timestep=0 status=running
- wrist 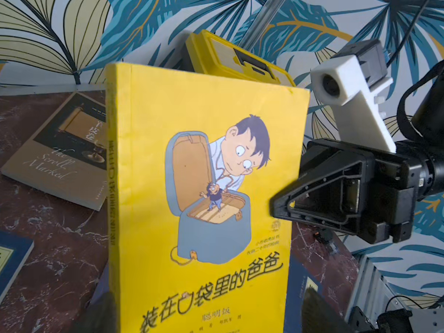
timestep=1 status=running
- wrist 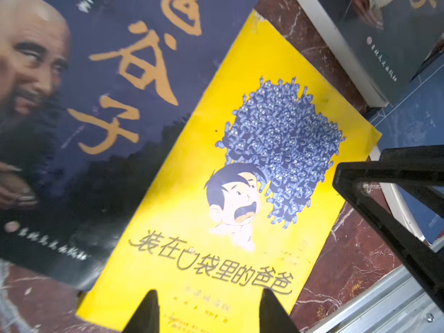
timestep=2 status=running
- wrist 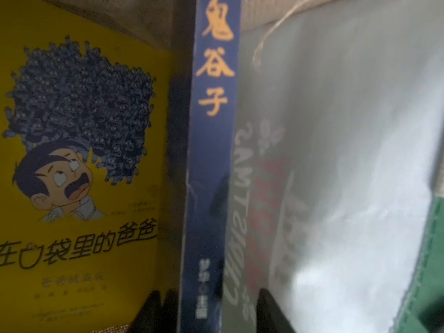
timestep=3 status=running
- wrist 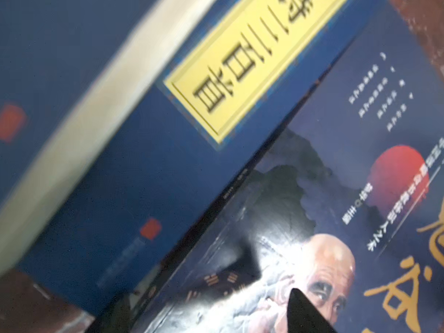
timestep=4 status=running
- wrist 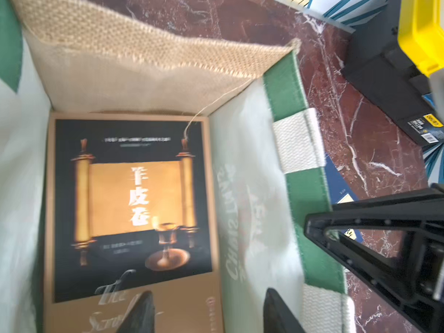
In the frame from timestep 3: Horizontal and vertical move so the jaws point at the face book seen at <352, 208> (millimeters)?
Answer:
Right 66 millimeters; up 18 millimeters
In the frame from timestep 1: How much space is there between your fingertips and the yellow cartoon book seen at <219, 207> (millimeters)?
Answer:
79 millimeters
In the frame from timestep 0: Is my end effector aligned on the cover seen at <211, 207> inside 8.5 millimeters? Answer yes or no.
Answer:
No
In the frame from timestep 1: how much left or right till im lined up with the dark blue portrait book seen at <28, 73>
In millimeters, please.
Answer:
Left 91 millimeters
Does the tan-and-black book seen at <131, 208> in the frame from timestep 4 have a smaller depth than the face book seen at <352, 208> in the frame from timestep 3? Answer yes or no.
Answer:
No
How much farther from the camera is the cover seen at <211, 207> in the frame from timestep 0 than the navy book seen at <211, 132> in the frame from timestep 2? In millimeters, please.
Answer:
108 millimeters
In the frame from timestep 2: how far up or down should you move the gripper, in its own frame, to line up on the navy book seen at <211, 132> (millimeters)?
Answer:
Up 64 millimeters
